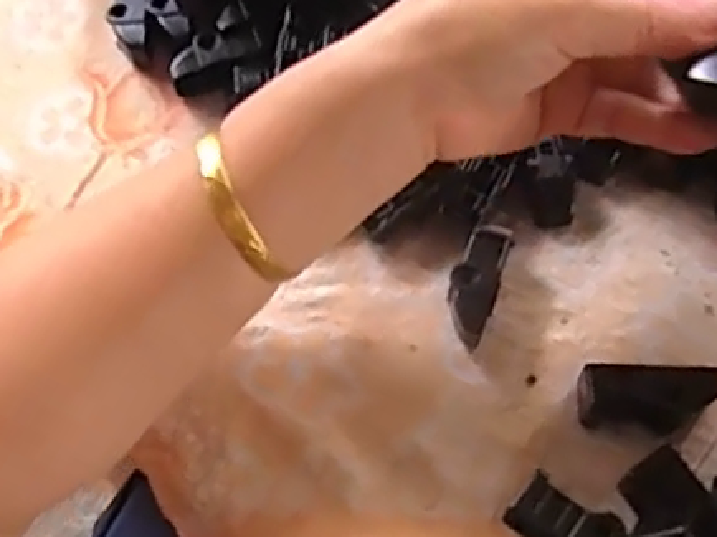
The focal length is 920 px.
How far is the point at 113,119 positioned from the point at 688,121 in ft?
0.780

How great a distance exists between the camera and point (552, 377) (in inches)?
13.42

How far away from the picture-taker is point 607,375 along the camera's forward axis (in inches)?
12.80

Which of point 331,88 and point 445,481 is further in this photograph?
point 445,481

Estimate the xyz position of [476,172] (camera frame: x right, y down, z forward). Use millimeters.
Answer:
(46, -38, 360)

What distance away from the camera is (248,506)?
0.324 metres

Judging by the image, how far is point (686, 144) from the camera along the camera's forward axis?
0.290 m

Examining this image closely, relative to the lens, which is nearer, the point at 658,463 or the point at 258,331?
the point at 658,463

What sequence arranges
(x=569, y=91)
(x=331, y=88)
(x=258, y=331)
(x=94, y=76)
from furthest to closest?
(x=94, y=76) → (x=258, y=331) → (x=569, y=91) → (x=331, y=88)

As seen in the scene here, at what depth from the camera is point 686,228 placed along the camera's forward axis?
1.203 ft

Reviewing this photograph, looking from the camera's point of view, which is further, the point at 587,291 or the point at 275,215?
the point at 587,291

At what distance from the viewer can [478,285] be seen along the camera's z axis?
1.124 feet

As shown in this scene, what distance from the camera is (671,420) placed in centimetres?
32.5

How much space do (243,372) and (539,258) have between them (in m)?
0.123

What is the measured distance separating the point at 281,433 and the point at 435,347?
6.5cm

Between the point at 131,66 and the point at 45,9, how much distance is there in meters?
0.056

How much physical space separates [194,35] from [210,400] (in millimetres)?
158

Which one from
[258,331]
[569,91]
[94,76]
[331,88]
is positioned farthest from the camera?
[94,76]

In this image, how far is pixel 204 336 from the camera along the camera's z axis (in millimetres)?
313

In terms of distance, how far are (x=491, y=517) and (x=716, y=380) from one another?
0.092m

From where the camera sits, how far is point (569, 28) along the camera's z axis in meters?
0.271

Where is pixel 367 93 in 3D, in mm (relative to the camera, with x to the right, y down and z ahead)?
(3, -53, 275)

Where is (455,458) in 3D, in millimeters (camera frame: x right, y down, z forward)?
(34, 67, 329)
